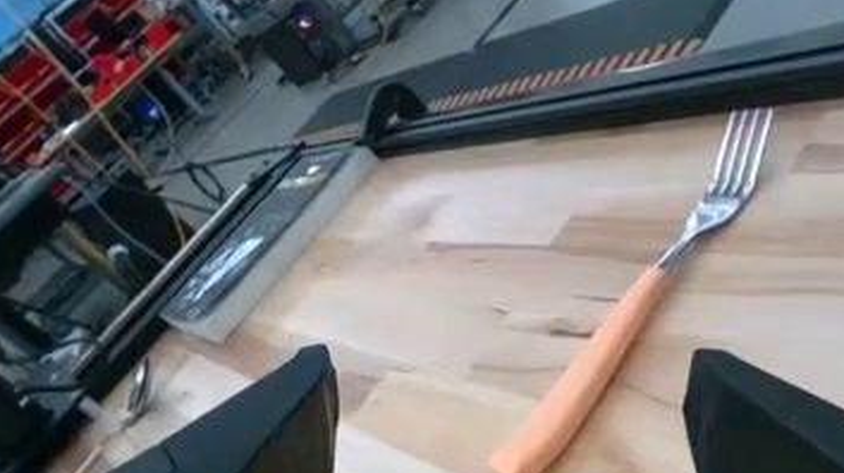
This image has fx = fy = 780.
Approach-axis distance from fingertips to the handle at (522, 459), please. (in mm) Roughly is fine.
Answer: Close to 153 millimeters.
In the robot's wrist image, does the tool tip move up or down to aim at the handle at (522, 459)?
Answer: Down, toward the handle at (522, 459).
